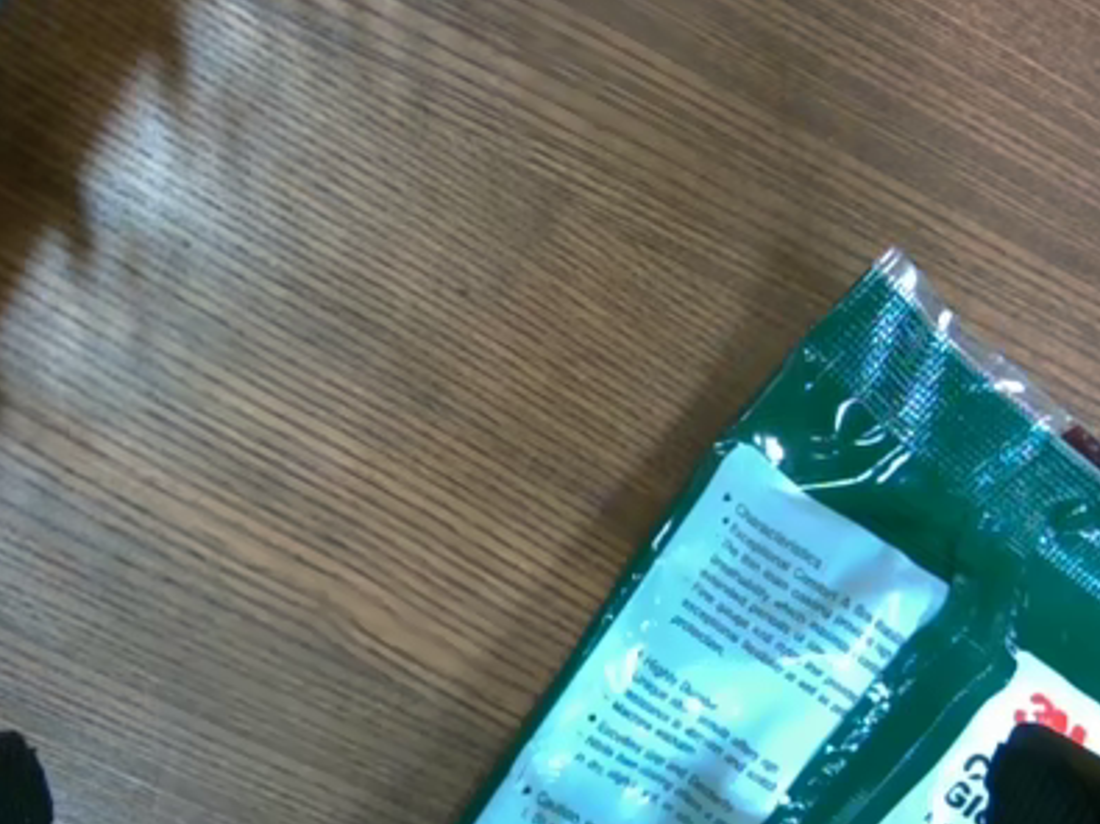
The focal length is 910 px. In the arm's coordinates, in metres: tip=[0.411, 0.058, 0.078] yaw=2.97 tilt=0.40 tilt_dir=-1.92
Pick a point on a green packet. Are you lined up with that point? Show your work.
Green packet: pixel (881, 711)
Where the gripper would land: (478, 601)
Error right in the picture ≈ 0.080 m
Error up in the picture ≈ -0.020 m
Picture right, in the arm's axes = (cos(yaw), sin(yaw)) = (cos(2.97), sin(2.97)) = (-0.985, 0.171)
Picture up, in the arm's axes = (-sin(yaw), cos(yaw)) = (-0.171, -0.985)
Move = error right * picture right + error up * picture up = 0.080 * (-0.985, 0.171) + (-0.020) * (-0.171, -0.985) = (-0.075, 0.033) m
Goal = tip + move = (0.411, 0.058) + (-0.075, 0.033) = (0.336, 0.091) m
Distance to move = sqrt((-0.075)^2 + 0.033^2) = 0.082 m
Lined up (within 0.02 m)? 0.082 >= 0.02, so no
